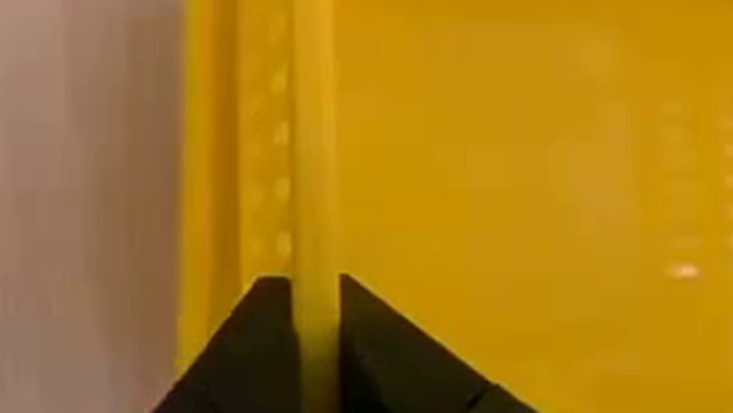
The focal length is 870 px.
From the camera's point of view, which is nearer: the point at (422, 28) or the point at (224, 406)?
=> The point at (224, 406) is closer to the camera.
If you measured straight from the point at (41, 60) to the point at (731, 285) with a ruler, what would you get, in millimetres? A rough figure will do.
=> Approximately 159 millimeters.
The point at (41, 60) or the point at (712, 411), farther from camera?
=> The point at (712, 411), I'd say.
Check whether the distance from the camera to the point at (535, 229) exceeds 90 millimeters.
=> Yes.
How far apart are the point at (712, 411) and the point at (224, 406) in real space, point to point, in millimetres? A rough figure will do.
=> About 166 millimeters, straight-line.
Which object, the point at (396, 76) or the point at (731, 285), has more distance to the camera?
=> I think the point at (731, 285).
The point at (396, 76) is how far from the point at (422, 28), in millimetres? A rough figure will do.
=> Somewhere around 11 millimeters.
